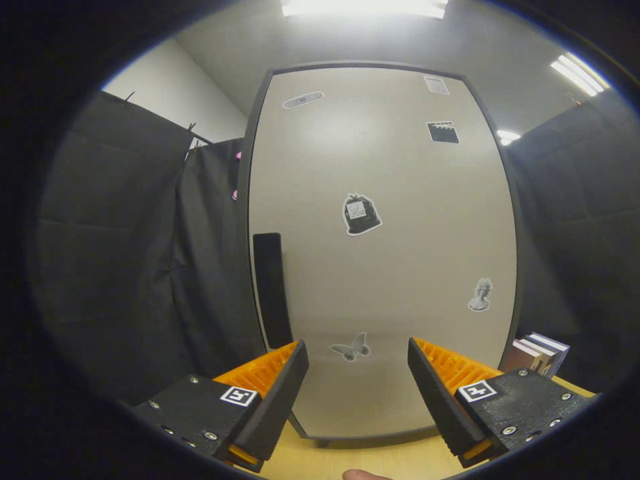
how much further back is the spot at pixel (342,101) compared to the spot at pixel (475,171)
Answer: 0.037 meters
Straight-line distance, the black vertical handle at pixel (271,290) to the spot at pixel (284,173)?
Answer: 0.159 meters
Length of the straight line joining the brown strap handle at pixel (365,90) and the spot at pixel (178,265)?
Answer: I'd need a view that shows the brown strap handle, and this one doesn't.
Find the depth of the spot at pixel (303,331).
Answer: 0.242 meters
